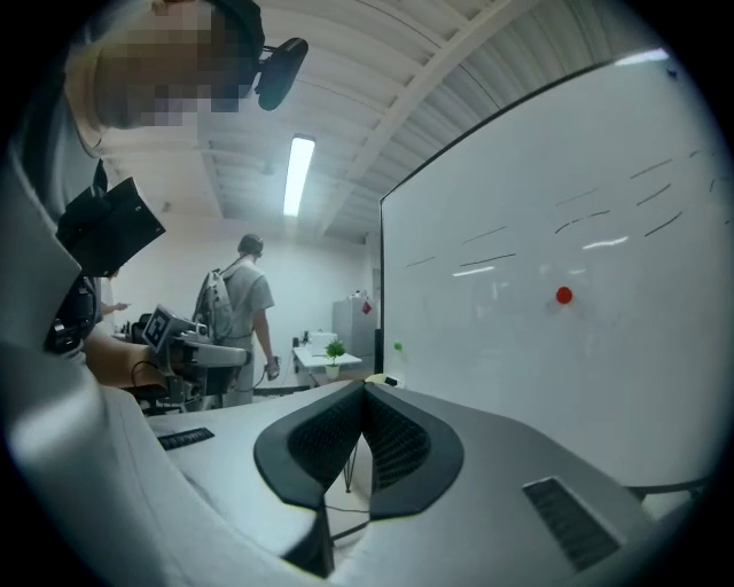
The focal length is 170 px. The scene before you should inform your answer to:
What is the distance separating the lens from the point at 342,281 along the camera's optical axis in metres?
3.561

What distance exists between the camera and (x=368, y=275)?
3.746 metres

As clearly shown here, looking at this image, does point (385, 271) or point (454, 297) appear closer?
point (454, 297)

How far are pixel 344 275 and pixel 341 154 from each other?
88.88 inches

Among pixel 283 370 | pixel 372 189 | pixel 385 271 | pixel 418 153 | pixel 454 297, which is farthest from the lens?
pixel 283 370

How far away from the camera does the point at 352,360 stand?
204.4 cm

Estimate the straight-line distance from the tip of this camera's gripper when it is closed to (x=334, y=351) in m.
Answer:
1.379

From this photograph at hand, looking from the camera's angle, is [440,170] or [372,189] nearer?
[440,170]

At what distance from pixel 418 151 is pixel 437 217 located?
2018 mm

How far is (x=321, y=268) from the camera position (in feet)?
11.136

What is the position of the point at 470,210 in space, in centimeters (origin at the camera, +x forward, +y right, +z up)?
(43.0, 30.5, 23.6)

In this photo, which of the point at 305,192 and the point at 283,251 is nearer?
the point at 305,192

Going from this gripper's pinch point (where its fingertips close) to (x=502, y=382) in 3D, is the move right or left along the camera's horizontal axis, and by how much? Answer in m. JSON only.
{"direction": "right", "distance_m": 0.330}

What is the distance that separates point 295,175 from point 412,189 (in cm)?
164.1

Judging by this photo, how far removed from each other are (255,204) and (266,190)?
49.4 centimetres

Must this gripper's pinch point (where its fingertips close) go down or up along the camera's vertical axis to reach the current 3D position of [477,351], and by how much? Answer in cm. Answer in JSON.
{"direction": "down", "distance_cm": 9.9}

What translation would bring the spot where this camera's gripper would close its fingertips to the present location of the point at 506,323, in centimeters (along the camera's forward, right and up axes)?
(22.7, 33.4, -2.2)

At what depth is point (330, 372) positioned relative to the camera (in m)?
1.368

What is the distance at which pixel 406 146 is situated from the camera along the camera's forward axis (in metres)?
1.718

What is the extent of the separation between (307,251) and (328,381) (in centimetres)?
267.9

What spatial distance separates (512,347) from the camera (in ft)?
1.032

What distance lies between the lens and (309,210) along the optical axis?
2.990 metres

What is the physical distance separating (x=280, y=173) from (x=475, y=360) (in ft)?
9.740

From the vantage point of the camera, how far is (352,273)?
145.97 inches

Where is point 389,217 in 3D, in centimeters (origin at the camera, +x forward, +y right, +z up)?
(74.2, 10.8, 33.7)

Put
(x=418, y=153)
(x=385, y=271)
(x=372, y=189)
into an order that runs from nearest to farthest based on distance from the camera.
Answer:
(x=385, y=271), (x=418, y=153), (x=372, y=189)

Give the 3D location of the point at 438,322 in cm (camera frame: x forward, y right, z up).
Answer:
(49.2, 21.9, -9.3)
